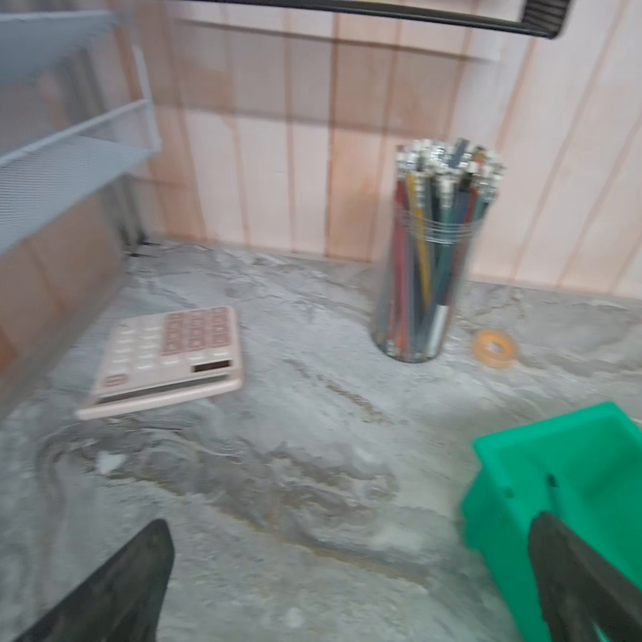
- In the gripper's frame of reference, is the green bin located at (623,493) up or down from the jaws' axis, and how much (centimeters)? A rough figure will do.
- Down 12 centimeters
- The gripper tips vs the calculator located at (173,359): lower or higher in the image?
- Lower
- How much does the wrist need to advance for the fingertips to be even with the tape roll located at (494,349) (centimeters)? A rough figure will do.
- 28 centimeters
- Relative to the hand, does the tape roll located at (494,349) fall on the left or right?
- Right
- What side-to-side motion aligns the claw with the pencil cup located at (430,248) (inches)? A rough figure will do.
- Right 3 inches
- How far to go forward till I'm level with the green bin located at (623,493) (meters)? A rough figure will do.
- 0.11 meters
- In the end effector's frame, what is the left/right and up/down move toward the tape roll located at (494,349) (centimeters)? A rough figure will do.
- Right 16 centimeters, then down 11 centimeters
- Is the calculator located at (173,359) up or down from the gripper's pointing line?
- Down
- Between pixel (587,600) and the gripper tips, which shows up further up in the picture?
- The gripper tips
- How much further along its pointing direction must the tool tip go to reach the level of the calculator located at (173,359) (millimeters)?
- 229 millimeters
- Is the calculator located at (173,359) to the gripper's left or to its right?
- Left
